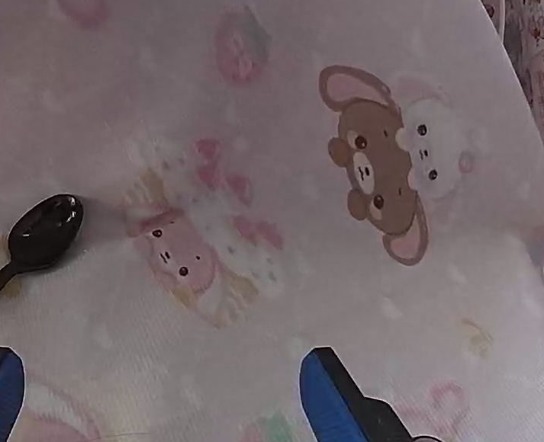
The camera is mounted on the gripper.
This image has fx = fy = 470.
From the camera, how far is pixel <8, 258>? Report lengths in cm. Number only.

17.2

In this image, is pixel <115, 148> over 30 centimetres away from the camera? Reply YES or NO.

NO

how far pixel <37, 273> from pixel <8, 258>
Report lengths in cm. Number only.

1.6

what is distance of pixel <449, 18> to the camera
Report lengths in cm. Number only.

17.0

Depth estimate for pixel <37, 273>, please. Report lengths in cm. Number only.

16.9

